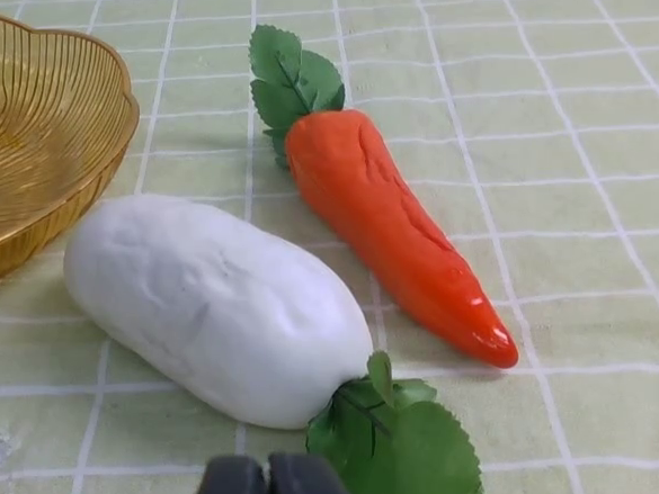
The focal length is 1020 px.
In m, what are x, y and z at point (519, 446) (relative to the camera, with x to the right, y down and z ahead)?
(0.057, 0.060, 0.312)

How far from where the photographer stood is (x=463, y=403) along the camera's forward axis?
32.7cm

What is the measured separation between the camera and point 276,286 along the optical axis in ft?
0.98

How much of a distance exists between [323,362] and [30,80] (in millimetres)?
260

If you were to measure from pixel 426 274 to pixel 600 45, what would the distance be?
0.822 ft

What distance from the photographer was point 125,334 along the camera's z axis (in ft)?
1.08

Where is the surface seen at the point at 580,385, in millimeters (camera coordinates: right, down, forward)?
(79, 44, 334)

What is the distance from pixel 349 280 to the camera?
1.250 feet

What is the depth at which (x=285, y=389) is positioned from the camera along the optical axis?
295 mm

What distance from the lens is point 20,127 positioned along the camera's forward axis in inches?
18.66

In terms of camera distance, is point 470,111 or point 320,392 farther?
point 470,111

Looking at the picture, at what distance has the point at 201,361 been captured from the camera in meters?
0.30

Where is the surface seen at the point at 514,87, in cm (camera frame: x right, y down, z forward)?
(8.9, -7.8, 51.0)

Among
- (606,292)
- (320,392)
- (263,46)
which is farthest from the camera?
(263,46)

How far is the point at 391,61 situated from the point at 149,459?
0.29m

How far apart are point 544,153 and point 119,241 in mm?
210

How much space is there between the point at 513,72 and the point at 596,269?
0.546 ft

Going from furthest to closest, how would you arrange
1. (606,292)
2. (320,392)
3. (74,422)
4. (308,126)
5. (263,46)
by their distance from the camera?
(263,46) > (308,126) > (606,292) > (74,422) > (320,392)

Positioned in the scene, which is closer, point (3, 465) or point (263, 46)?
point (3, 465)

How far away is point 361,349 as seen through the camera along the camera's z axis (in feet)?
0.99

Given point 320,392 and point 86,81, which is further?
point 86,81

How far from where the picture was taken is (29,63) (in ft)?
1.59

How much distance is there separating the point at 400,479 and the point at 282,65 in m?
0.22
